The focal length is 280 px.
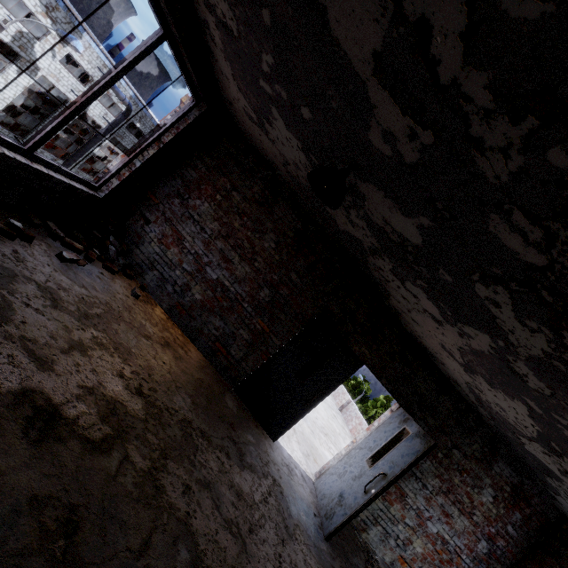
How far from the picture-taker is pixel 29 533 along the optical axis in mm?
1586

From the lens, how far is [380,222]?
3.04 metres

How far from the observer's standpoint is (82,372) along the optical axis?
2.69m

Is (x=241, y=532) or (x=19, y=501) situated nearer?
(x=19, y=501)

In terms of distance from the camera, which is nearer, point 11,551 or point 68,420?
point 11,551

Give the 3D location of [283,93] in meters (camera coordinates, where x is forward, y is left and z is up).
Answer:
(2.78, 0.00, 1.86)

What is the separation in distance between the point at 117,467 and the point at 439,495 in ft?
19.4

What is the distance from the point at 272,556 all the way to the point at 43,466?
8.35ft

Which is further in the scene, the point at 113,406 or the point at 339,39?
the point at 113,406

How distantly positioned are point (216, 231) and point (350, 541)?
5.88 metres

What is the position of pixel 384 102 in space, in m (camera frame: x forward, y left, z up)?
(1.78, -0.63, 1.14)

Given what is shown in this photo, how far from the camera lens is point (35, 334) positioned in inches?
101

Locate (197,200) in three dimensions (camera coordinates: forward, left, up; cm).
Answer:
(522, 159, 154)

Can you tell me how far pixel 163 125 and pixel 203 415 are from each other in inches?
171

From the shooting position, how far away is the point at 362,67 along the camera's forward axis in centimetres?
173

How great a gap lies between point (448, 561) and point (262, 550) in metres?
4.91

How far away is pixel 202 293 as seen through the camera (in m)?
5.25

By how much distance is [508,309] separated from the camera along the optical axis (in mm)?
2238

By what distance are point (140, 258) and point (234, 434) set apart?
3447 mm

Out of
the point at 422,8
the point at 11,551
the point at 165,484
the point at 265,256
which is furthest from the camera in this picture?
the point at 265,256

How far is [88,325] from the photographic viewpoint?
3.23 meters

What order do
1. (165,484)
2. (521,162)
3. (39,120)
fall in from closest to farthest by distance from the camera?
(521,162), (165,484), (39,120)

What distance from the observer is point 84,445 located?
86.7 inches
